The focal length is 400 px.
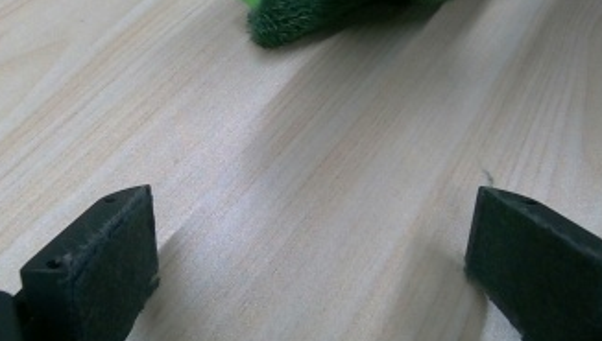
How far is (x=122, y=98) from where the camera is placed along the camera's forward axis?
0.417ft

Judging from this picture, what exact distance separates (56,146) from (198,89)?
0.047 meters

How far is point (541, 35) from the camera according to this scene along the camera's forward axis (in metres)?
0.151

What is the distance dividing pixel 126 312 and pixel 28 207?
59mm

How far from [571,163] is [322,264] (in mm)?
82

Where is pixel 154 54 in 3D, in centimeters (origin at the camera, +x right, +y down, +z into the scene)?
(-5.1, -4.0, 13.7)

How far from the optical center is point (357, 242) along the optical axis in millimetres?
107

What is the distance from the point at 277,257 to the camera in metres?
0.104

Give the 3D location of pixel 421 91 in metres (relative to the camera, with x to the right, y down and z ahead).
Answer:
(0.039, -0.026, 0.135)

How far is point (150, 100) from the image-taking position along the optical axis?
0.127m

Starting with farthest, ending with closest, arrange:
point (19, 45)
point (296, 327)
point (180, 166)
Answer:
1. point (19, 45)
2. point (180, 166)
3. point (296, 327)

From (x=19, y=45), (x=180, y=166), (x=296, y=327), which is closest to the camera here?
(x=296, y=327)

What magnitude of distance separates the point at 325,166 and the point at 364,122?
21 mm

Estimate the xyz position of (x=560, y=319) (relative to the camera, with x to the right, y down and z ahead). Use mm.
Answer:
(40, 23, 63)

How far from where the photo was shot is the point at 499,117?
0.131m

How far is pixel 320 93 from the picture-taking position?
0.433 feet

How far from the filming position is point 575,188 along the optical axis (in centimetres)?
11.9

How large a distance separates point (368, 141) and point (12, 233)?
0.104 m

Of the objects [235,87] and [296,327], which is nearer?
[296,327]

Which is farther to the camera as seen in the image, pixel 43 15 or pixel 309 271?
pixel 43 15

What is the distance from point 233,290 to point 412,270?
0.046m

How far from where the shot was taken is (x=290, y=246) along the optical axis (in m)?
0.106
